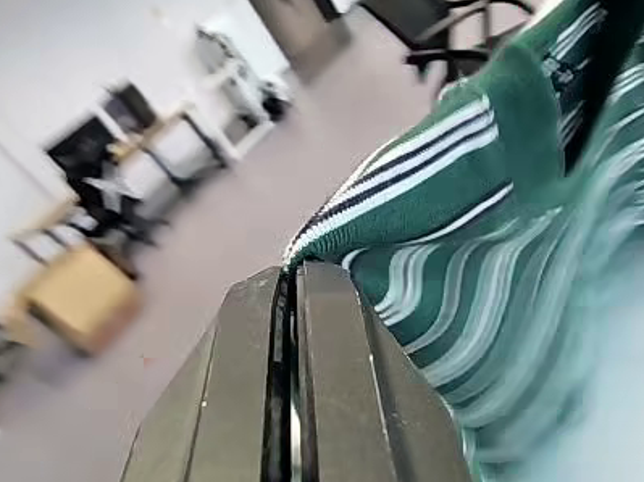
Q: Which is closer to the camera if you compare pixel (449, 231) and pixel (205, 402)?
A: pixel (205, 402)
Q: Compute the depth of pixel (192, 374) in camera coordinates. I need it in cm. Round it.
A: 7 centimetres
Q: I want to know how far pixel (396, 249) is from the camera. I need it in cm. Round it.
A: 12 centimetres
